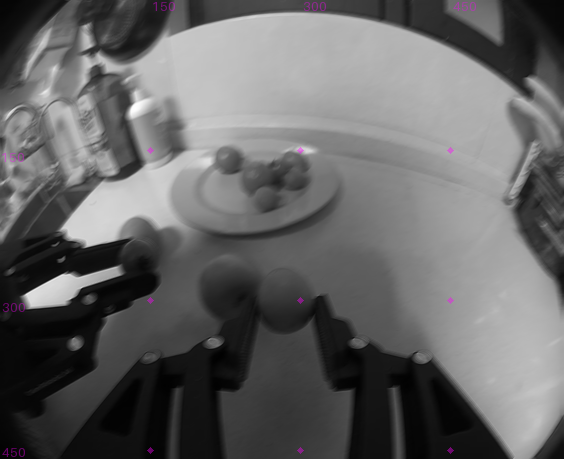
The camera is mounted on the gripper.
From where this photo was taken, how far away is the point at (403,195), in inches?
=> ~10.6 inches.
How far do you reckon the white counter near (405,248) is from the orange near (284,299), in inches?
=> ~6.5 inches.
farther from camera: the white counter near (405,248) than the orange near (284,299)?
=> Yes.
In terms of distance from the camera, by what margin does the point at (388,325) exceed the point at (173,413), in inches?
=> ~1.9 inches.
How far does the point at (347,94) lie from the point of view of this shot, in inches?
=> ~10.7 inches.
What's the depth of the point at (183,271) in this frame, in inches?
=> ~7.5 inches.
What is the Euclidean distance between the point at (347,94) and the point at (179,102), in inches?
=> ~12.0 inches.
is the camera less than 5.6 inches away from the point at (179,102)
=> No.
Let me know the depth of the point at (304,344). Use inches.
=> ~5.9 inches.
